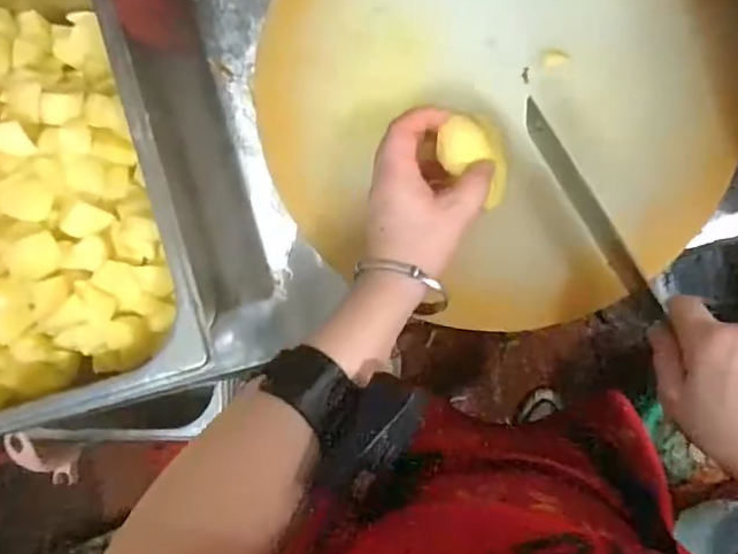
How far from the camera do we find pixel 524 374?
17.60 inches

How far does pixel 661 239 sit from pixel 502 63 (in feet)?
0.55

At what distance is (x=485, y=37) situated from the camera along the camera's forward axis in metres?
0.47

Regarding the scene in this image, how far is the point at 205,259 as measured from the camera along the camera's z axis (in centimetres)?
54.7

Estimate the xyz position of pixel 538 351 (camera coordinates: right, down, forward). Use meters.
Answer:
(0.120, 0.052, 0.446)

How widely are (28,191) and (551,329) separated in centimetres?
37.4

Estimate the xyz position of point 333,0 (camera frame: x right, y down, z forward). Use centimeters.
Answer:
(-2.1, -19.2, 47.7)

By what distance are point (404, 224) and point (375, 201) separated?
1.19 inches

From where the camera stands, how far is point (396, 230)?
398 mm

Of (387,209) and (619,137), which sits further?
(619,137)

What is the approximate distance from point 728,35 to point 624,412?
10.16 inches

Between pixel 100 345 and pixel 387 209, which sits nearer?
pixel 387 209

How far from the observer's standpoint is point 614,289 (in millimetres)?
432

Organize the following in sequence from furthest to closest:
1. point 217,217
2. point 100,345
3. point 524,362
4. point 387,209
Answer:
point 217,217 → point 100,345 → point 524,362 → point 387,209

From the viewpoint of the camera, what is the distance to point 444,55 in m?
0.48

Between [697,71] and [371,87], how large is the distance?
223 millimetres

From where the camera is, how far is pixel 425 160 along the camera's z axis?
0.45 m

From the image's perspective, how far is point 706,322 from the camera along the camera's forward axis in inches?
13.24

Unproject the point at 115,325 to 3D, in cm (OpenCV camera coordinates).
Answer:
(-18.1, 3.7, 49.9)

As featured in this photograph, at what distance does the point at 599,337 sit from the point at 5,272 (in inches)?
16.05

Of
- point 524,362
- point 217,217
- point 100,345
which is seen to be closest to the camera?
point 524,362

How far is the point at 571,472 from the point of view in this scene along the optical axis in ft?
1.38
